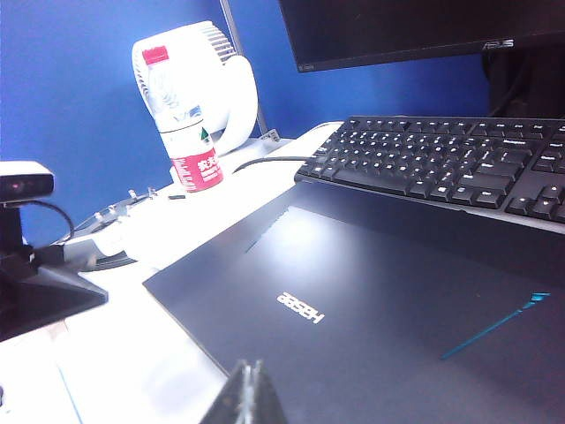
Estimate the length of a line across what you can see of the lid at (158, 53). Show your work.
True size ≈ 2.9 cm
Opposite edges: (144, 58), (167, 51)
Size in pixels = √((167 − 144)² + (58 − 51)²) = 24 px
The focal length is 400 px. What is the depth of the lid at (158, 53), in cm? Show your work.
Distance from the camera = focal length × true size / size in pixels = 400 × 2.9 / 24 = 48.3 cm
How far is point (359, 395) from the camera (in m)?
0.235
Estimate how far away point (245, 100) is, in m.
0.742
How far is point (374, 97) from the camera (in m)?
0.700
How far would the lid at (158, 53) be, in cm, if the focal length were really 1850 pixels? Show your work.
Distance from the camera = focal length × true size / size in pixels = 1850 × 2.9 / 24 = 223.5 cm
